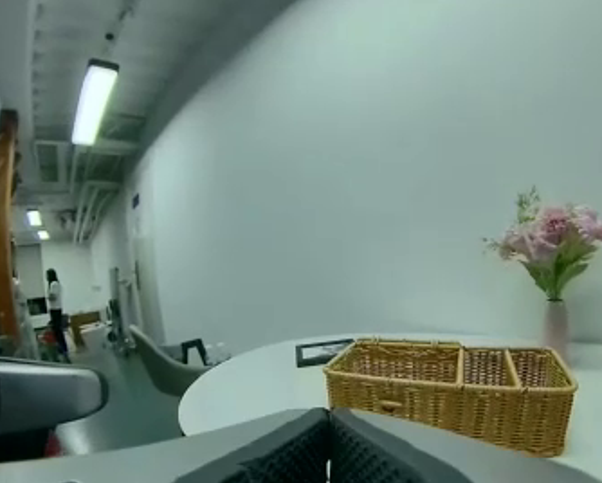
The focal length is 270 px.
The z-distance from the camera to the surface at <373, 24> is 859 mm.
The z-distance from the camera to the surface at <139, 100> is 2480 mm.
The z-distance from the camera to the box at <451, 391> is 257 mm.
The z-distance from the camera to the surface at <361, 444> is 76 mm.
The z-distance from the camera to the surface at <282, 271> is 1200 mm.
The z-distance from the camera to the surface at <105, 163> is 3383 mm.
